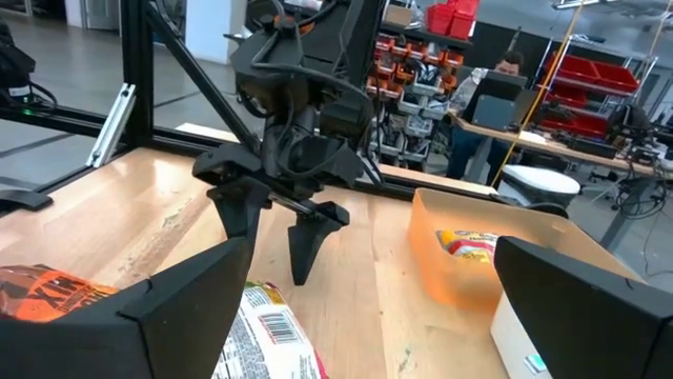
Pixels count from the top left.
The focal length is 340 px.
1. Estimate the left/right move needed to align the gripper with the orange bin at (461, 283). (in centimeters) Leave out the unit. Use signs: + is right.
12.5
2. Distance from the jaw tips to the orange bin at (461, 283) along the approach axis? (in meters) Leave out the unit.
0.221
